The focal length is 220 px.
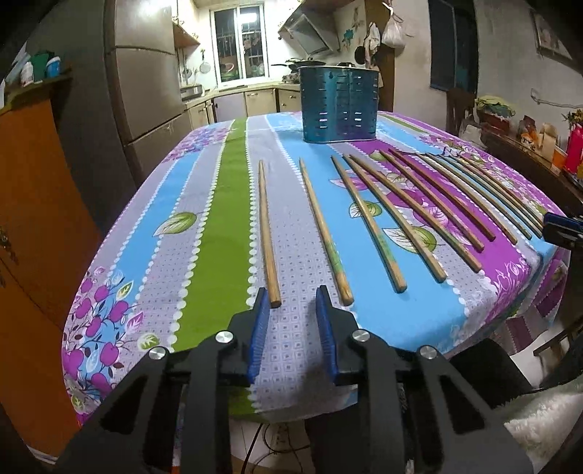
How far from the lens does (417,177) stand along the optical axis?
0.253 m

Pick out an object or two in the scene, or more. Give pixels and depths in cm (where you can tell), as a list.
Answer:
- blue perforated utensil holder (339,104): 32.4 cm
- orange cabinet (32,218)
- fridge (146,83): 53.4 cm
- dark side shelf (528,160)
- flowered tablecloth (218,225): 19.8 cm

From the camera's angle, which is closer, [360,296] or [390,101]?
[360,296]

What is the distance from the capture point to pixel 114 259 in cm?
17.1

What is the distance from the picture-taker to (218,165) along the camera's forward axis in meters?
0.318

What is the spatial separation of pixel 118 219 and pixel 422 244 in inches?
13.42

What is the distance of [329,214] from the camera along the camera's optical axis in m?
0.199

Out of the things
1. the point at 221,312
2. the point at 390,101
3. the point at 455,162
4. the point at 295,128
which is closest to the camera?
the point at 221,312

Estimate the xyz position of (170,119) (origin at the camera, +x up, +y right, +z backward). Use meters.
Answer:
(0.553, -0.552, -0.791)

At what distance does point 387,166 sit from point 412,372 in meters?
0.285

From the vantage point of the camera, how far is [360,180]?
0.248 m

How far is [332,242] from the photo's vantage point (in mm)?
169

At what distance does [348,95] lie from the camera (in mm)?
315

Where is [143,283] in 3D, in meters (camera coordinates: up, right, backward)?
(-0.034, -0.119, -0.148)

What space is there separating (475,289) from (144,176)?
0.847 meters

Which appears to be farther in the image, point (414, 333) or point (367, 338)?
point (414, 333)

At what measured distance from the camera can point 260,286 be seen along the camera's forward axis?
14.3 cm

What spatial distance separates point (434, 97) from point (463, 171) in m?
1.585
